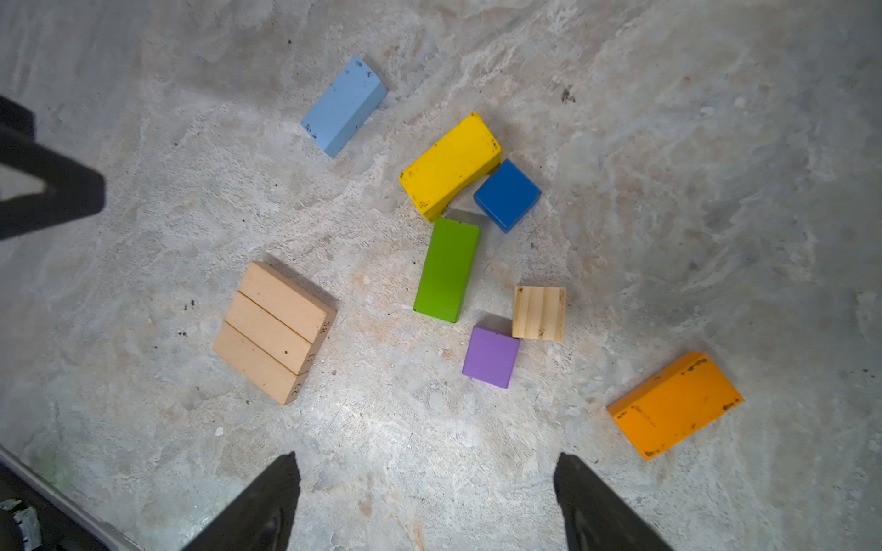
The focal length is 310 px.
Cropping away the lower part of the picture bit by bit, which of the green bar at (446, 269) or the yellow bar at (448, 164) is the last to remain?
The yellow bar.
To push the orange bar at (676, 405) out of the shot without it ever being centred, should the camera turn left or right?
Left.
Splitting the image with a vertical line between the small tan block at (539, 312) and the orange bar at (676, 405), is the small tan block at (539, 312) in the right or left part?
Left.
